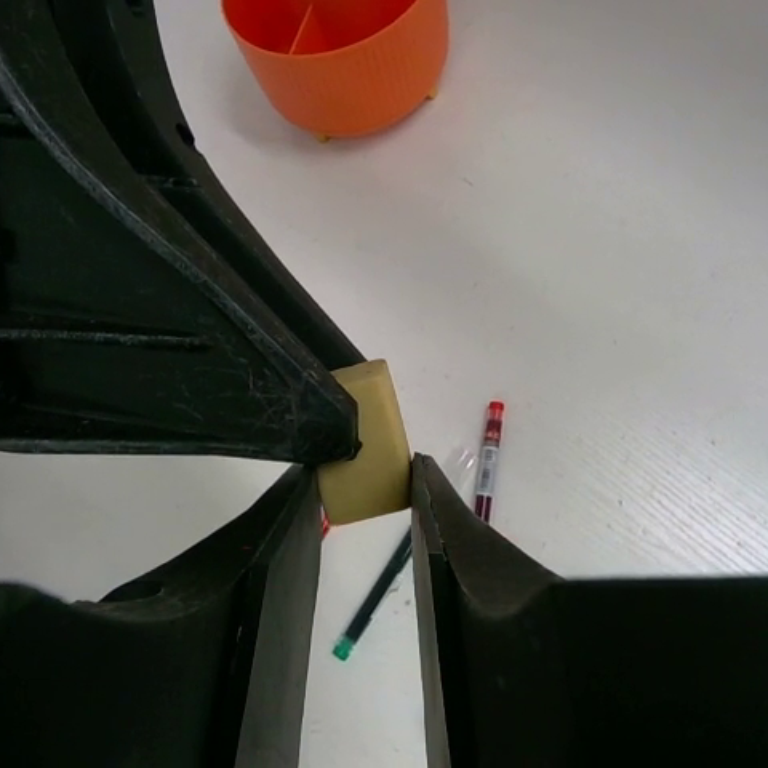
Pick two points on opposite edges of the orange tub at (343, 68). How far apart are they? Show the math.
Actual size ≈ 13.3 cm
Edge pixels: (250, 68), (442, 68)
Size in the image = 442 − 250 = 192 px
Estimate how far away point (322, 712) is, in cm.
35.5
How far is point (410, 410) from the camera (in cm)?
40.2
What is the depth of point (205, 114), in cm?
51.7
